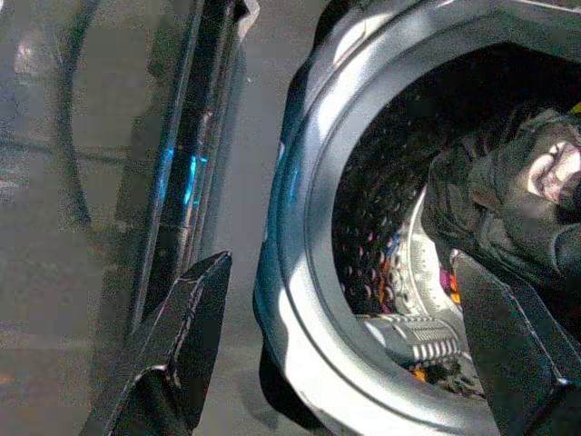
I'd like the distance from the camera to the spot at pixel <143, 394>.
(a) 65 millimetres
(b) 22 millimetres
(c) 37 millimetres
(a)
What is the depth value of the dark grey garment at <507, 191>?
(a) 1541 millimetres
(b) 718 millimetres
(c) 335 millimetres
(c)
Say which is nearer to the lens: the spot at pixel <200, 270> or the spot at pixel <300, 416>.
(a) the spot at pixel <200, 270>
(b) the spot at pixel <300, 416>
(a)
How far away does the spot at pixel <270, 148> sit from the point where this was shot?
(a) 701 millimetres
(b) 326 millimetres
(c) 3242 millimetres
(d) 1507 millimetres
(b)
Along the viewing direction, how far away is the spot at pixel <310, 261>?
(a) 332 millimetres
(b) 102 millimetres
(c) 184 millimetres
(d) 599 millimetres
(a)
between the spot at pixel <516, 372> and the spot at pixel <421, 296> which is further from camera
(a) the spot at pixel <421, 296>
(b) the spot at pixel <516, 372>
(a)
